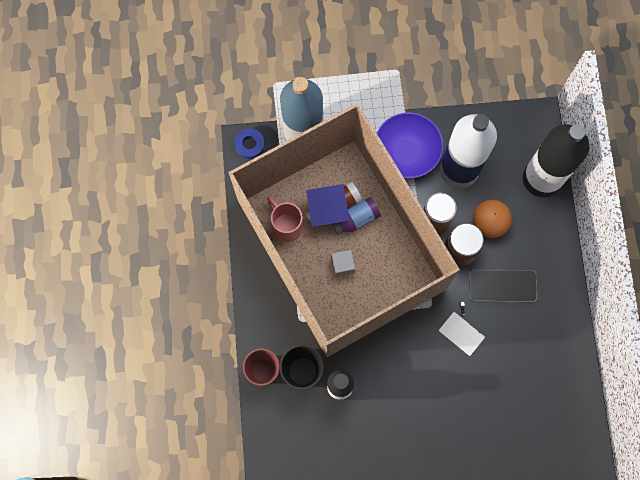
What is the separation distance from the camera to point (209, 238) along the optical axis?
296.7 centimetres

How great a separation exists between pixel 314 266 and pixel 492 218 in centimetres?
39.8

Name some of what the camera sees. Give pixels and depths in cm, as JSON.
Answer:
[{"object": "cup", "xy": [261, 367], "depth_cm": 206.1}, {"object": "mug", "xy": [286, 220], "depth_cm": 213.1}]

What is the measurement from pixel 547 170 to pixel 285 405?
2.418 feet

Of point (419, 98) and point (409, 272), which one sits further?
point (419, 98)

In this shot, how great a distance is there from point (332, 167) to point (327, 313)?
0.331 metres

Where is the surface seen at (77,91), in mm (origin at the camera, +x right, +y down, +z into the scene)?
(-776, -475, 3080)

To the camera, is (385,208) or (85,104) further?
(85,104)

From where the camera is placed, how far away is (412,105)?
120.52 inches

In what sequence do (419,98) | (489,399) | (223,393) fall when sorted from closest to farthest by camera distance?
1. (489,399)
2. (223,393)
3. (419,98)

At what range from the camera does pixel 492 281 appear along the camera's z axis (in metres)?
2.095

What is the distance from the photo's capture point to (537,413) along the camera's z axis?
203.9cm

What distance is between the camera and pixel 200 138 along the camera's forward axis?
304.1 centimetres

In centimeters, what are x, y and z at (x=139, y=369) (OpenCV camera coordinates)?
(-54.0, 38.7, 287.7)

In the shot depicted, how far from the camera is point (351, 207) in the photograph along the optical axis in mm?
2102

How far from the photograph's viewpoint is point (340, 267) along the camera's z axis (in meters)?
2.065

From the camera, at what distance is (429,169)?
2.121 m

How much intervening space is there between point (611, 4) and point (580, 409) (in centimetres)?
162.1
